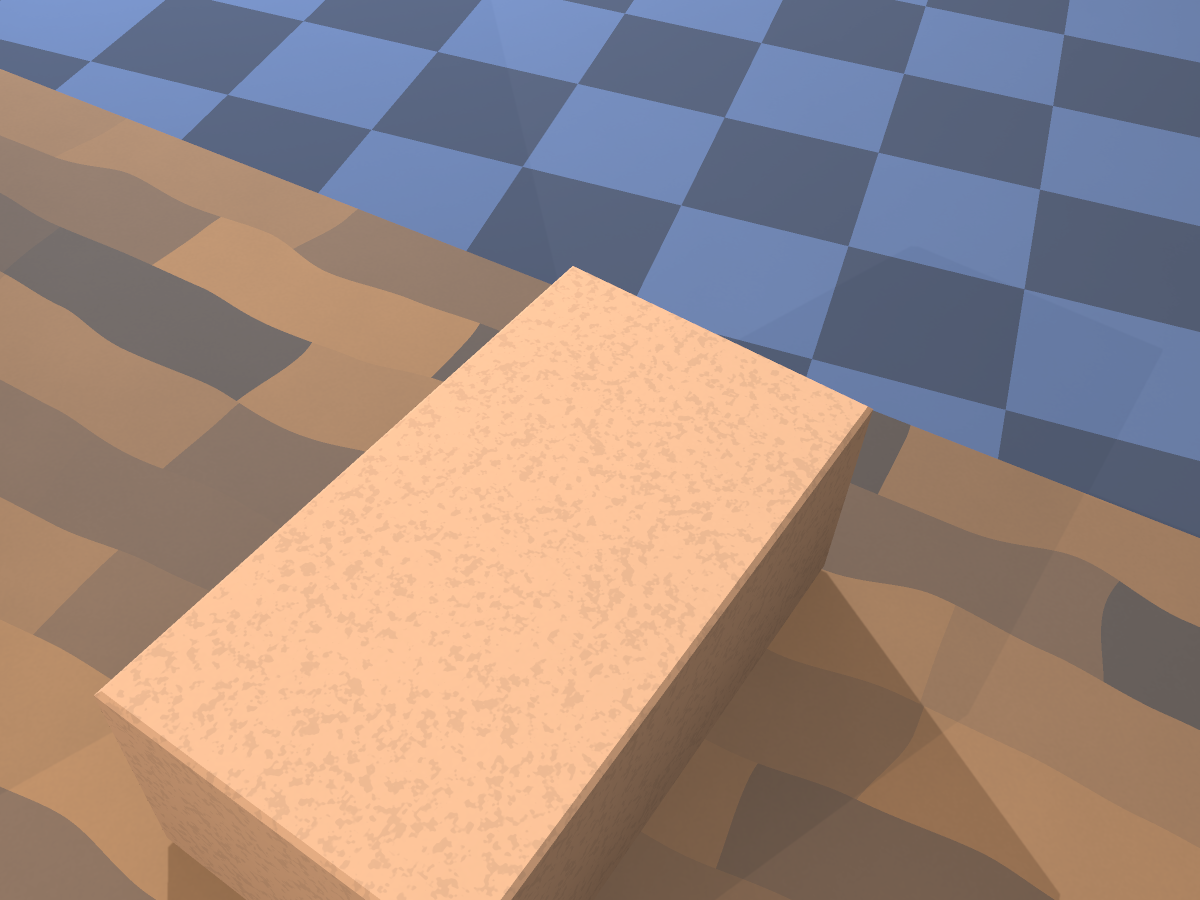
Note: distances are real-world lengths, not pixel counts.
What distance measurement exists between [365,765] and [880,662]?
10.2 cm

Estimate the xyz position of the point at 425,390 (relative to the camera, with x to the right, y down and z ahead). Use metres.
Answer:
(-0.036, -0.012, 0.251)

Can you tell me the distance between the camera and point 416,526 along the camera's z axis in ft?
0.564

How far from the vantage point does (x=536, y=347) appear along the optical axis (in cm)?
19.8

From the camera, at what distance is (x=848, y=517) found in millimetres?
234

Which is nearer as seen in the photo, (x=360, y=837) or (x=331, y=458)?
(x=360, y=837)

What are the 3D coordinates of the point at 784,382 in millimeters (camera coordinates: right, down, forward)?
(30, -11, 195)

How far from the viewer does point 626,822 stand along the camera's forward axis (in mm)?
175

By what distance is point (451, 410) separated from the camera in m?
0.188

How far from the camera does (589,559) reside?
0.170 m

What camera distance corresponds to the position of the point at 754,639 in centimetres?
19.7

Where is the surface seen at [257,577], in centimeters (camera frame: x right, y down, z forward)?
(-4.7, 1.7, 16.5)

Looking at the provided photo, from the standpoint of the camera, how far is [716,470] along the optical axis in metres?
0.182

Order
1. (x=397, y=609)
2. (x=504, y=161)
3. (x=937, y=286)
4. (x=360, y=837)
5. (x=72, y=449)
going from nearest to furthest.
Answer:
(x=360, y=837) → (x=397, y=609) → (x=72, y=449) → (x=937, y=286) → (x=504, y=161)

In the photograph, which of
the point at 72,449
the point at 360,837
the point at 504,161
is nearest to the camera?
the point at 360,837

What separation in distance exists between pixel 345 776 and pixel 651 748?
0.141 ft

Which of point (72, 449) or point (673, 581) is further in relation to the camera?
point (72, 449)

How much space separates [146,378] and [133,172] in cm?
7.4

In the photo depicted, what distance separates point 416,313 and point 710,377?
95 millimetres

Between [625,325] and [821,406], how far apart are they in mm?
36

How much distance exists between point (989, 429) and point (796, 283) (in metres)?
0.058

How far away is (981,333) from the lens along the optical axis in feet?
0.895
